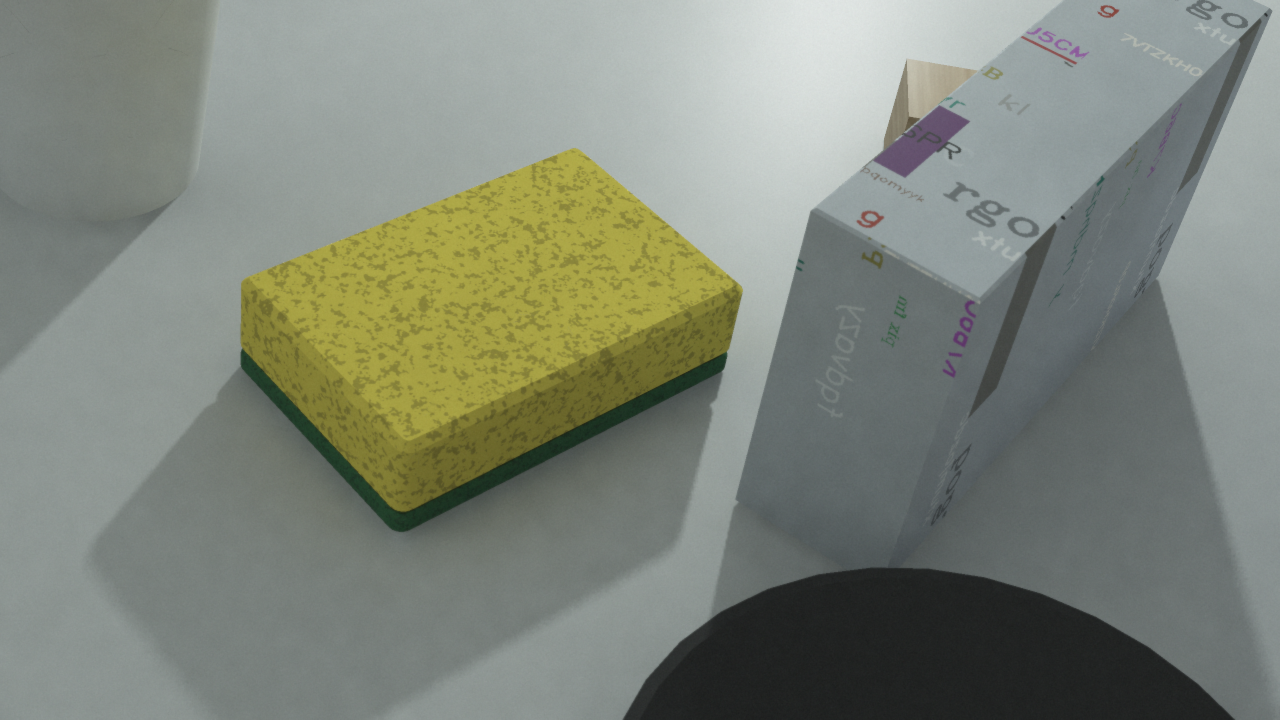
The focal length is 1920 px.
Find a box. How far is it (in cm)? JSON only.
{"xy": [984, 266], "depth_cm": 39.7}
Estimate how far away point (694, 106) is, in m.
0.582
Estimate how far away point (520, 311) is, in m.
0.460
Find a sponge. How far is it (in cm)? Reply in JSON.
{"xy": [484, 333], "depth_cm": 45.2}
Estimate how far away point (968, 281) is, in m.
0.392
